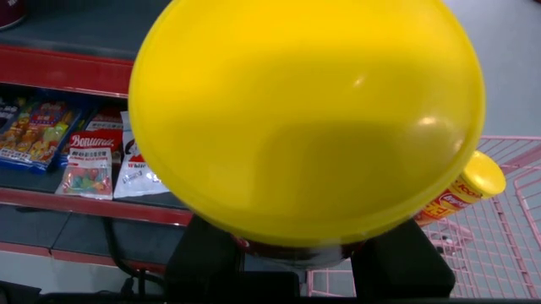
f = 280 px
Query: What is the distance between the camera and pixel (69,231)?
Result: 97.8 cm
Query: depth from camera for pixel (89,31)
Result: 29.2 cm
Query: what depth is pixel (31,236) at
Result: 96.4 cm
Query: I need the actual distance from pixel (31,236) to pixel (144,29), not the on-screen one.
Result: 103.8 cm
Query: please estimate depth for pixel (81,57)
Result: 27.5 cm
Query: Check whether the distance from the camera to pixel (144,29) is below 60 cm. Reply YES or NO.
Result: YES
